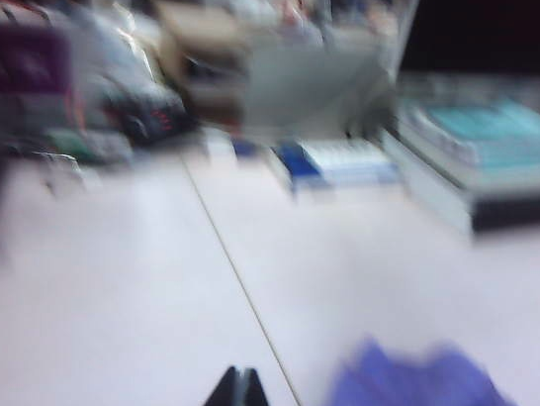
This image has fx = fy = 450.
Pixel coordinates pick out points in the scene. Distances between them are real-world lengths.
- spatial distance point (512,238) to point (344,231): 26 centimeters.
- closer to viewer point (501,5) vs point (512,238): Point (501,5).
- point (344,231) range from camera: 57 centimeters.
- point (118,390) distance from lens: 34 centimeters.
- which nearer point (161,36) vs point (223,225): Point (223,225).
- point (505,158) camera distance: 60 centimeters.
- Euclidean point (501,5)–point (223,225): 42 centimeters.
